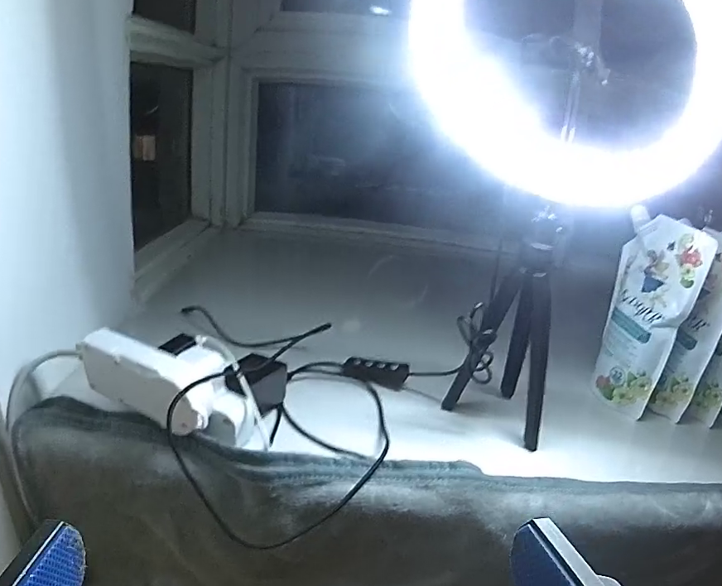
<question>Checking: how far is point (26, 38) from my camera right now (centimeters)?</question>
<answer>26.8 centimetres</answer>
<question>Please tell me the depth of point (427, 212) as seen from the camera. I need it in centimeters.</question>
<answer>98.3 centimetres</answer>
<question>I need to know if point (339, 521) is closer than 14 centimetres to the camera. Yes or no?</question>
<answer>No</answer>
<question>Depth of point (137, 377) from the viewer (centimeters)?</question>
<answer>30.3 centimetres</answer>
<question>From this vantage point, how far off is point (120, 19) (centimeters)?</question>
<answer>40.2 centimetres</answer>
<question>Give me the depth of point (7, 413). I need it in centimeters.</question>
<answer>28.3 centimetres</answer>
<question>Guess how far point (103, 414) is from the lens. I need it in centimeters.</question>
<answer>32.4 centimetres</answer>
